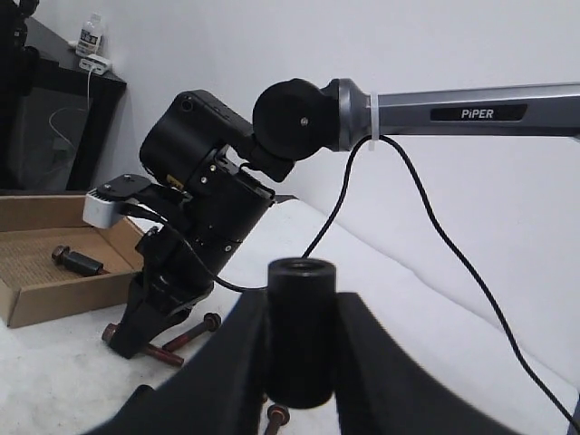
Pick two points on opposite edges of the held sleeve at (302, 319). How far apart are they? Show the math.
True size ≈ 3.4 cm
Edge pixels: (302, 258), (302, 409)
Size in pixels = 409 − 258 = 151 px
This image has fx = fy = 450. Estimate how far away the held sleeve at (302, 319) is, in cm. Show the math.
Depth = focal length × true size ÷ size in pixels = 450 × 3.4 ÷ 151 = 10.1 cm
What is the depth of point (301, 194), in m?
1.000
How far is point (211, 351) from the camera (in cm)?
8.4
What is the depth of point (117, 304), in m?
0.445
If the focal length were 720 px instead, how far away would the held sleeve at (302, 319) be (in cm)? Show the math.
Depth = focal length × true size ÷ size in pixels = 720 × 3.4 ÷ 151 = 16.2 cm
